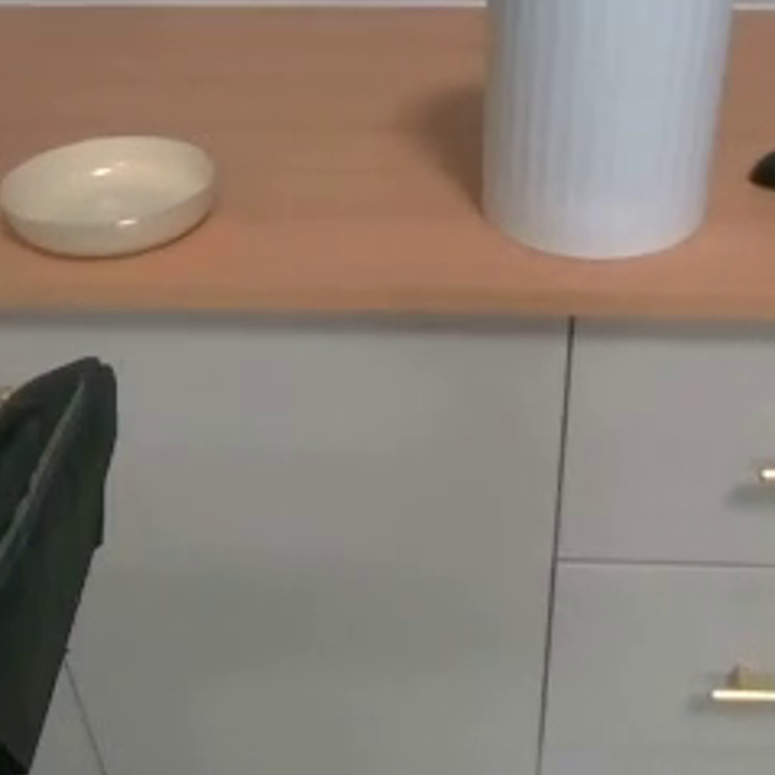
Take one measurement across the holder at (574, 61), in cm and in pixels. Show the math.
True size: about 12.7 cm
Edges: (492, 60), (725, 65)
Size in the image = sqrt((725 - 492)^2 + (65 - 60)^2) = 233 px
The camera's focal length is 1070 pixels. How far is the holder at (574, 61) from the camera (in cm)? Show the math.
Depth = focal length * true size / size in the image = 1070 * 12.7 / 233 = 58.3 cm
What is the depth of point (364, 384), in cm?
65.4
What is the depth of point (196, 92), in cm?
85.6
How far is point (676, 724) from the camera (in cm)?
84.5
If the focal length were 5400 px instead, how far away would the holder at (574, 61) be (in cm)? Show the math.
Depth = focal length * true size / size in the image = 5400 * 12.7 / 233 = 294.3 cm
